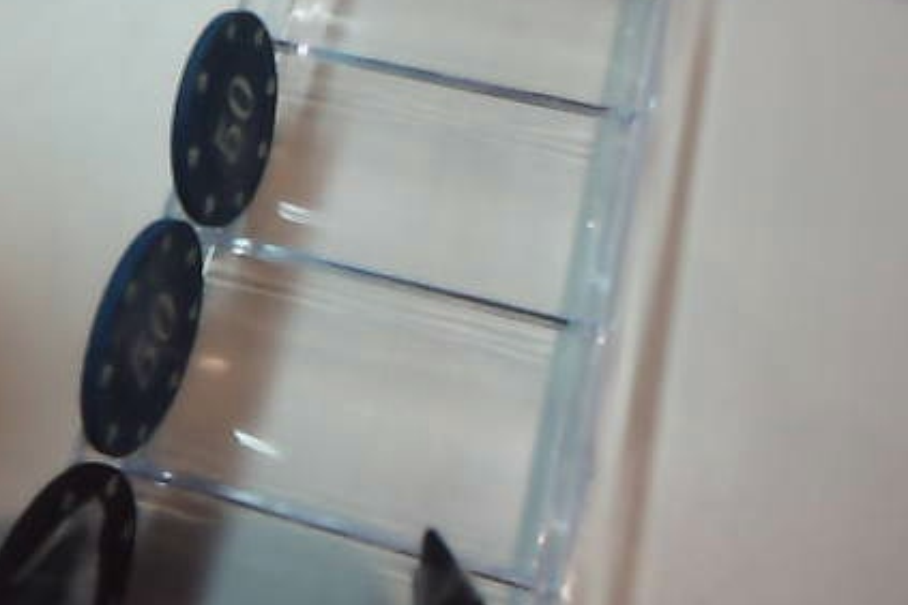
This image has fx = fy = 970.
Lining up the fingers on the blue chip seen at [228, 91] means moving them 0.4 inches left and 0.5 inches up.
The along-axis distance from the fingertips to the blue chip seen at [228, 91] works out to 3.4 inches.
